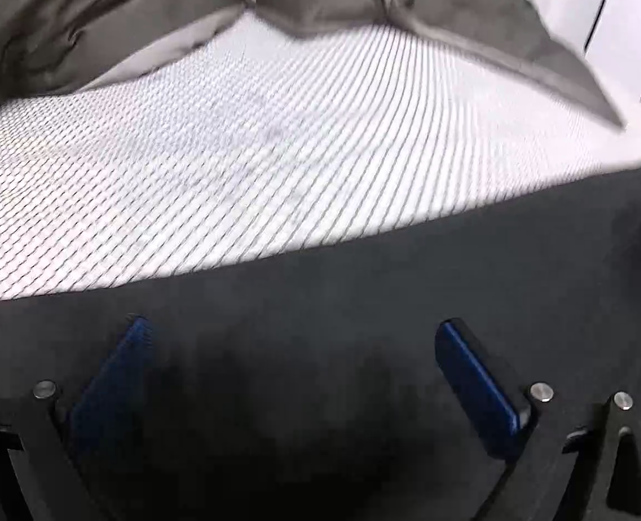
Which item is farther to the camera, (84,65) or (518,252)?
(84,65)

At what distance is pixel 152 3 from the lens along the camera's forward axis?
0.32 m

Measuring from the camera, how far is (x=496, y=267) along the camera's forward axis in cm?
20.6

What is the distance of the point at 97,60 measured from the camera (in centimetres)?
31.1

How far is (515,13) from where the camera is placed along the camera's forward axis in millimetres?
542

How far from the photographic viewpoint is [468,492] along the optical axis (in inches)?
4.86

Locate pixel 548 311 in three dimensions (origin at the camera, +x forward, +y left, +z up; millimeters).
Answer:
(192, -155, -38)

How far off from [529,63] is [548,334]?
47.4 cm

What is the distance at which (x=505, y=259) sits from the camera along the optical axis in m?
0.21

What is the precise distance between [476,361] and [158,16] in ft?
1.65

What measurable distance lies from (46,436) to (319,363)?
124 millimetres

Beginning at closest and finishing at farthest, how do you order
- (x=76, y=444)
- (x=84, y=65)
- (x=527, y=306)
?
(x=76, y=444) < (x=527, y=306) < (x=84, y=65)

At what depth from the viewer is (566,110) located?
15.55 inches

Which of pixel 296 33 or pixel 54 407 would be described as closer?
pixel 54 407

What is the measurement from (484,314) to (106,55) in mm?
490

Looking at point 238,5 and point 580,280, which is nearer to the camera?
point 580,280

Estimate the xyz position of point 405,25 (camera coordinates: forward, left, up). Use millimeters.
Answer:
(425, -141, 360)

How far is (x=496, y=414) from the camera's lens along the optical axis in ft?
0.24

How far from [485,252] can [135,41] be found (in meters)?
0.46

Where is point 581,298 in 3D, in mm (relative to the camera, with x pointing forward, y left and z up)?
(203, -200, -35)

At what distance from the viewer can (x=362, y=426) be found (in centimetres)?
14.2

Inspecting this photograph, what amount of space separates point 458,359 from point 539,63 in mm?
575

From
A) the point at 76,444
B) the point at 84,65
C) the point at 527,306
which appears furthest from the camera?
the point at 84,65
